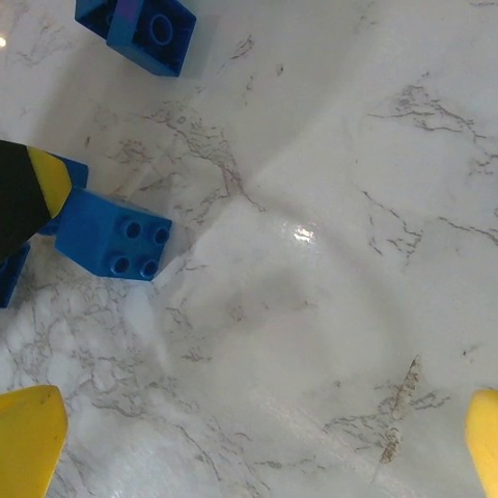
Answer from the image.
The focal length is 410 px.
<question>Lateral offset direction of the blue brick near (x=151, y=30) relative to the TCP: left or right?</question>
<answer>left</answer>
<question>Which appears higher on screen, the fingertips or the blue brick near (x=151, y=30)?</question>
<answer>the blue brick near (x=151, y=30)</answer>
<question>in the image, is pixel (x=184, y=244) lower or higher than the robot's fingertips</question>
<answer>higher</answer>
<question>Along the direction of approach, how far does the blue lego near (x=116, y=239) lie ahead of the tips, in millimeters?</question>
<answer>93 mm</answer>
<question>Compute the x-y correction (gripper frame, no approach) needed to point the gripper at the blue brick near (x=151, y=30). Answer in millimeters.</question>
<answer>54 mm left / 87 mm up</answer>
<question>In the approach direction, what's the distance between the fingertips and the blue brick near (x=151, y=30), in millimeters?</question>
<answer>146 mm</answer>
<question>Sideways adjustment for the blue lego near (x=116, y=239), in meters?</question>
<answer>0.065 m left</answer>
